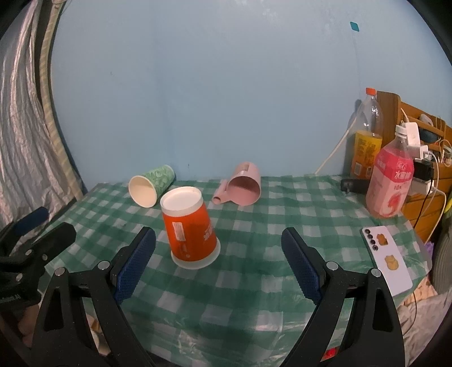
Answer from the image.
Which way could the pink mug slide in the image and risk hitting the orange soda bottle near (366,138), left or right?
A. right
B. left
A

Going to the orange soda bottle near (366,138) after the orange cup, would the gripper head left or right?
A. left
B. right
B

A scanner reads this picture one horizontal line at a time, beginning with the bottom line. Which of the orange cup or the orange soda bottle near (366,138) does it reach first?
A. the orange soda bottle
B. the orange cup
B

